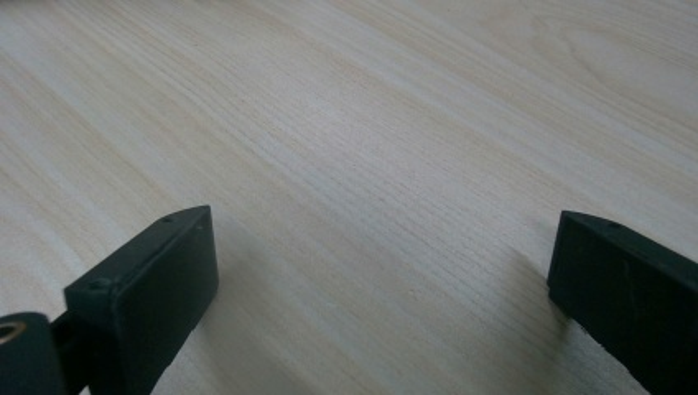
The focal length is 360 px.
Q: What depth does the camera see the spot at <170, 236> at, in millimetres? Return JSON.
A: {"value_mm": 63}
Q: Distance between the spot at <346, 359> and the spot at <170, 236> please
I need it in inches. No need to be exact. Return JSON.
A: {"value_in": 2}
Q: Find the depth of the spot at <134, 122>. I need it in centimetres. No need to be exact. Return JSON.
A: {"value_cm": 12}
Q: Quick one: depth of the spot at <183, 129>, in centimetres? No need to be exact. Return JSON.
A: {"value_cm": 12}
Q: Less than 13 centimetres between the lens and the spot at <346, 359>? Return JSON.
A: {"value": true}
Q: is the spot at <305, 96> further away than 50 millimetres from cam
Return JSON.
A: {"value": true}
